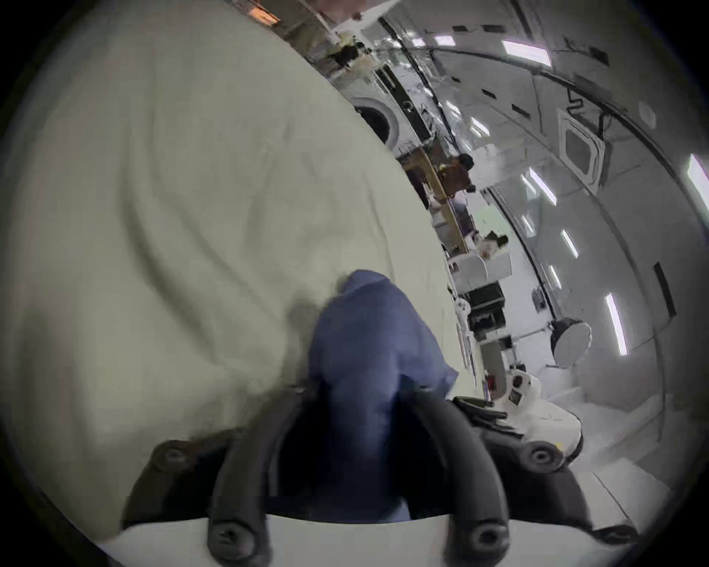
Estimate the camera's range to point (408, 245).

458 millimeters.

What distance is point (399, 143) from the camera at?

1146 millimeters.

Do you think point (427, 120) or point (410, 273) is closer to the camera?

Point (410, 273).

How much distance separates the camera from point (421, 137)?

1110 millimeters.

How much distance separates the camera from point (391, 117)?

982 millimeters.

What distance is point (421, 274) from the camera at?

464 millimeters.

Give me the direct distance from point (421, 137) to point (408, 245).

1128 millimeters.

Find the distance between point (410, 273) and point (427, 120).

1559 millimeters.

